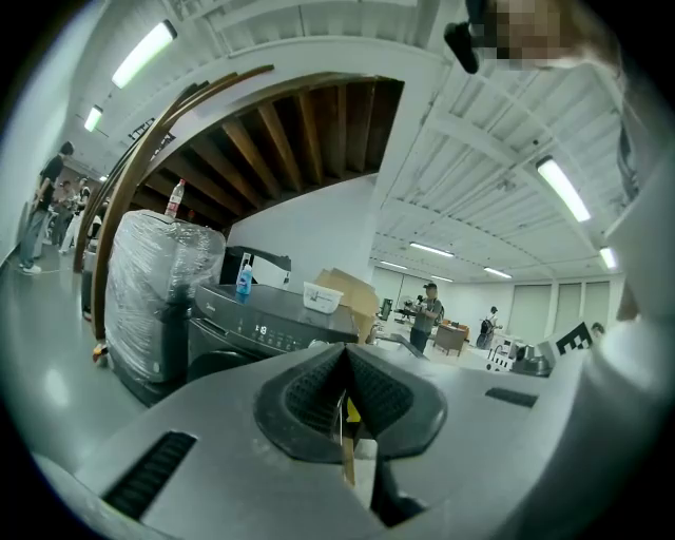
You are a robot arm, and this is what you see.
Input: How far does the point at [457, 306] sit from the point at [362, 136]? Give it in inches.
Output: Around 226.0in.
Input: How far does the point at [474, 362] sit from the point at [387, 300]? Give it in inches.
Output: Around 130.8in.
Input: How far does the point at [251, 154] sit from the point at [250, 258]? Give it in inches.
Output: Around 35.3in.
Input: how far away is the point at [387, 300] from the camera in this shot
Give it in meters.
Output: Around 5.261m.
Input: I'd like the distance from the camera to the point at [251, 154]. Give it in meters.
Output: Around 1.053m.
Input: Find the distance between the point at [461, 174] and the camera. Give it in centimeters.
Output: Around 150.7cm.
